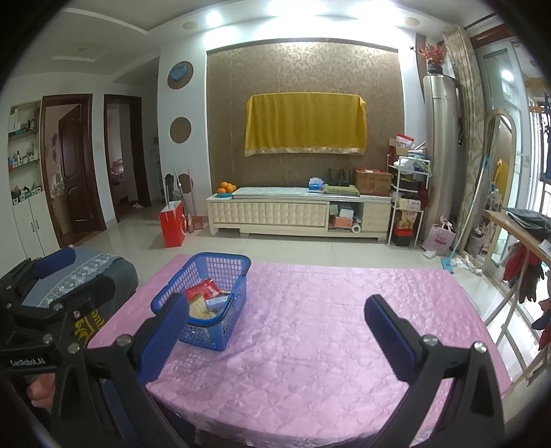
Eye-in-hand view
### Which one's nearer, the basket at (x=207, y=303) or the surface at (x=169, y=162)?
The basket at (x=207, y=303) is closer.

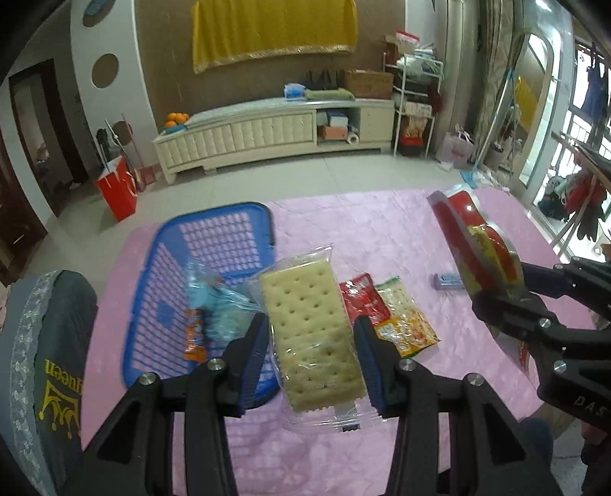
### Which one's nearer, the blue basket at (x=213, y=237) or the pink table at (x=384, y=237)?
The blue basket is closer.

